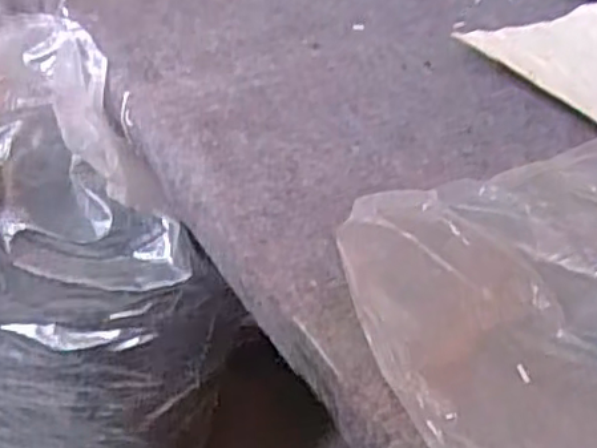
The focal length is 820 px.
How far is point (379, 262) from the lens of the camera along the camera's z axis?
0.40 meters

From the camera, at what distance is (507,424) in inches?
14.61

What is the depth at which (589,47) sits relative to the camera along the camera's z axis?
646mm

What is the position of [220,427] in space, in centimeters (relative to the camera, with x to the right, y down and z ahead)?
(-6.9, 17.9, 73.4)

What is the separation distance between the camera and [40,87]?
0.65 metres

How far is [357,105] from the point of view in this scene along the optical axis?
1.915 ft

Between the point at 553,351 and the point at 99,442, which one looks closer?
the point at 553,351

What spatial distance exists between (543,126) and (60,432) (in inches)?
18.43

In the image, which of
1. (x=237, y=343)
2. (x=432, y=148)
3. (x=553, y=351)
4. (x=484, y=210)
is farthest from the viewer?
(x=237, y=343)

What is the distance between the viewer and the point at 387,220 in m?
0.40

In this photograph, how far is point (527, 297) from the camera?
42.7 centimetres

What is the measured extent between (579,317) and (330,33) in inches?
13.13

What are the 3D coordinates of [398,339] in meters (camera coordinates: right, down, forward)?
(0.046, 0.053, 0.388)

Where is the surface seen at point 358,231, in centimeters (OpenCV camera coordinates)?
(2.8, 0.4, 39.0)

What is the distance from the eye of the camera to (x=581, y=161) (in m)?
0.51

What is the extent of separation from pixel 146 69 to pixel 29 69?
108 mm

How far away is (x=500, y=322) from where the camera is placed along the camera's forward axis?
41.3cm

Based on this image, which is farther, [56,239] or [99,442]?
[99,442]

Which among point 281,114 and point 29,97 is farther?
point 29,97

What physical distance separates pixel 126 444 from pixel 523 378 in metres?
0.42

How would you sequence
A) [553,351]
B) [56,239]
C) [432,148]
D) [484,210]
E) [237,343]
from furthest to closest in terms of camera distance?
[237,343], [56,239], [432,148], [484,210], [553,351]

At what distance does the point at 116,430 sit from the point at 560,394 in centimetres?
43.0

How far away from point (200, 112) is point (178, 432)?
0.31 meters
